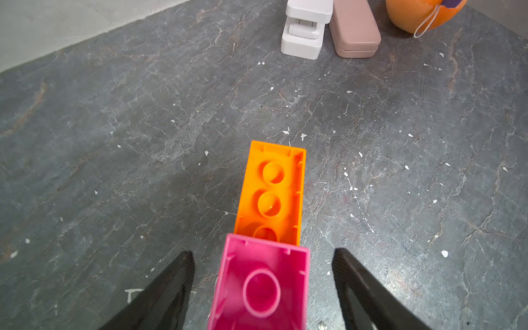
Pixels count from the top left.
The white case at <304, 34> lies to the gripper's right.
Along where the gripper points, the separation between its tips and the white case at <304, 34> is 28.5cm.
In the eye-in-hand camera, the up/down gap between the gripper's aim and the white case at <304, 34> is 11.9cm up.
